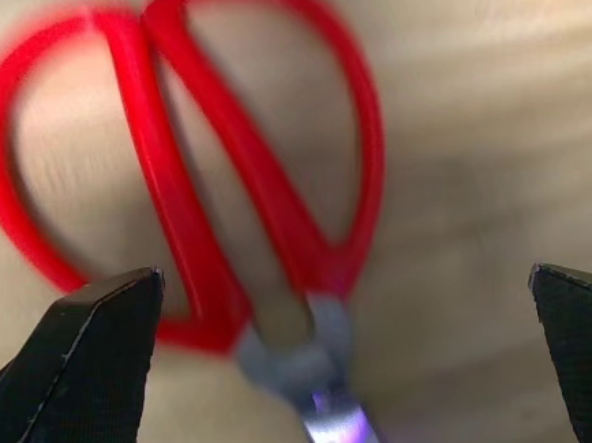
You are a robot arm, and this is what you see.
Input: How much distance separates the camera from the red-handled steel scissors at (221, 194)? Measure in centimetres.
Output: 13.2 centimetres or so.
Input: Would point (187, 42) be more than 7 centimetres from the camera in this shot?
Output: yes
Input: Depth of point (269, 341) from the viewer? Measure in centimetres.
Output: It's 12.7 centimetres away.
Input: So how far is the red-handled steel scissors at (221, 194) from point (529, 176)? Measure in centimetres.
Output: Looks like 8.5 centimetres.
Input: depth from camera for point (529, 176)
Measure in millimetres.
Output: The camera is 149 millimetres from point (529, 176).
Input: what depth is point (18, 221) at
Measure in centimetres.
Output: Looks like 11.5 centimetres.
